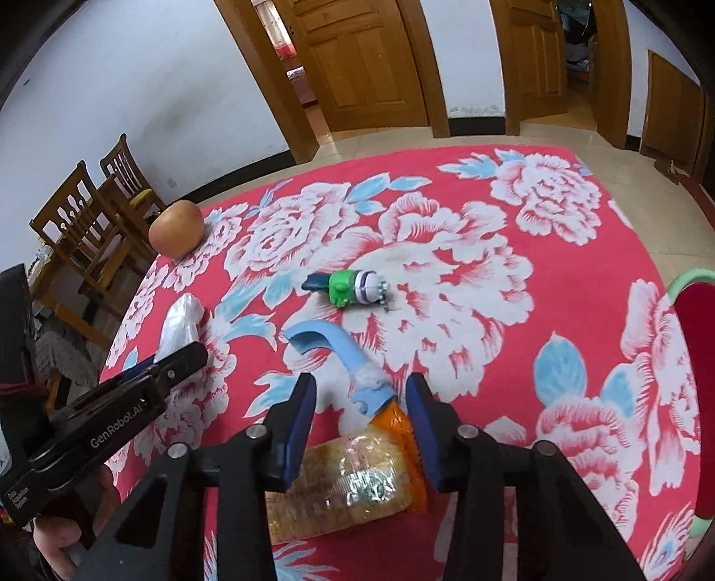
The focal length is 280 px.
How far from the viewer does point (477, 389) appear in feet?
0.39

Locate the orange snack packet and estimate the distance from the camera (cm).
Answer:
(353, 483), 9.1 cm

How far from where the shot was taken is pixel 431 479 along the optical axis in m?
0.07

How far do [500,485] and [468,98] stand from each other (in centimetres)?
168.9

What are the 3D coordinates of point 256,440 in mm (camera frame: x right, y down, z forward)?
(-31, 39, 73)

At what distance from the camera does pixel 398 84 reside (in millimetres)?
1250

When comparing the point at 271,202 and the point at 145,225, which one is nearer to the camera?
the point at 271,202

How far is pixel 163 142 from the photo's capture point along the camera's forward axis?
1349 millimetres

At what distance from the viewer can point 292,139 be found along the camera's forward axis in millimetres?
1452

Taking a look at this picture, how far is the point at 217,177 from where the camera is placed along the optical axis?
1691 millimetres

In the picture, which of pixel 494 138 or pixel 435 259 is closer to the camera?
pixel 435 259

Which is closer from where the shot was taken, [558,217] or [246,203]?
[558,217]

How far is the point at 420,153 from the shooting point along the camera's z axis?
0.813ft

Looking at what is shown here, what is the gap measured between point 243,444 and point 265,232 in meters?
0.21

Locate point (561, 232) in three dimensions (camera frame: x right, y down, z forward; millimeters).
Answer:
(143, -55, 148)

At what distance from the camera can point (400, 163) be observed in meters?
0.24

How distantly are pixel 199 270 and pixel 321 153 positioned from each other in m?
1.70

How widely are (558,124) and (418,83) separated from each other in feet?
3.43

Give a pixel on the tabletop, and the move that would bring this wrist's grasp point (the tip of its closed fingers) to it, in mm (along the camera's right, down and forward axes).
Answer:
(514, 358), offset (77, -13, -10)
